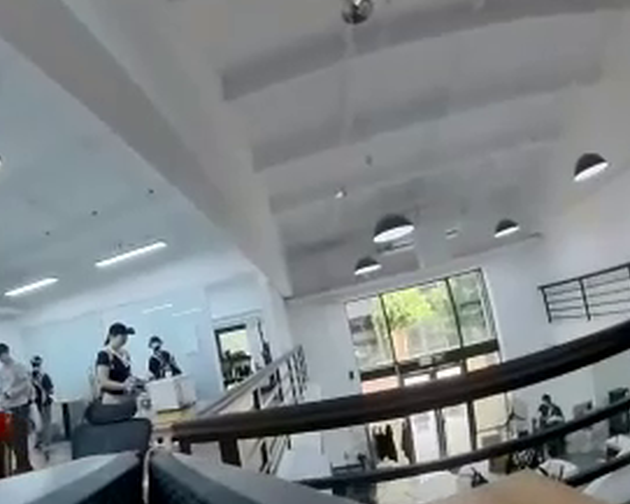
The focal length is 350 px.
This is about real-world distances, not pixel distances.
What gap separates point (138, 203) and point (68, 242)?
5.719 feet

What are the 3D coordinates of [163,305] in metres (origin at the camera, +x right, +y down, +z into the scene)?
(-2.433, 0.877, 5.420)

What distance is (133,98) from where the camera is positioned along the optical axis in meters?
1.156

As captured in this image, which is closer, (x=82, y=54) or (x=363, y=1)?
(x=82, y=54)

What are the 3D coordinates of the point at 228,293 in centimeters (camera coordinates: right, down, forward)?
(-137.0, 68.0, 570.6)

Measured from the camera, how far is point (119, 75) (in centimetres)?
102.9

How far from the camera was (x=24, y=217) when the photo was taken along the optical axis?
13.225ft

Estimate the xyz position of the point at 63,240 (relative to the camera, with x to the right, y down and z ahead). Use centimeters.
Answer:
(-441.2, -31.9, 524.2)

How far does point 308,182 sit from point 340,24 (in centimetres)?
293.9

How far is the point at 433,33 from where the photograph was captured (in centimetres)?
368.3

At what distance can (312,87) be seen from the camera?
158.12 inches

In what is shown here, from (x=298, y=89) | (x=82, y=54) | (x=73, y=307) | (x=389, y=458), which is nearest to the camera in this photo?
(x=82, y=54)

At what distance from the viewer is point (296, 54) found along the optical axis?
137.14 inches

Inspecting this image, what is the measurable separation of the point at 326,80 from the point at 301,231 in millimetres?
3433

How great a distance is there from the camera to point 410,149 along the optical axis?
235.57 inches

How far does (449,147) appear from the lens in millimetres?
6342

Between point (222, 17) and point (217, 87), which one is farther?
point (217, 87)

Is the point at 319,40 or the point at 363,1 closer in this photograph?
the point at 363,1

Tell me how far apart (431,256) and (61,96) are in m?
6.756

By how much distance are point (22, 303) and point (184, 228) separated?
11.458ft

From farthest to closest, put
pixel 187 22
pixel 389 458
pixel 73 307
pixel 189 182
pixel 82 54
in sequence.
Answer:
pixel 389 458
pixel 73 307
pixel 187 22
pixel 189 182
pixel 82 54

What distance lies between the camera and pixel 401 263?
742.9cm

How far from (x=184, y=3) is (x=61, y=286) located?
17.040 feet
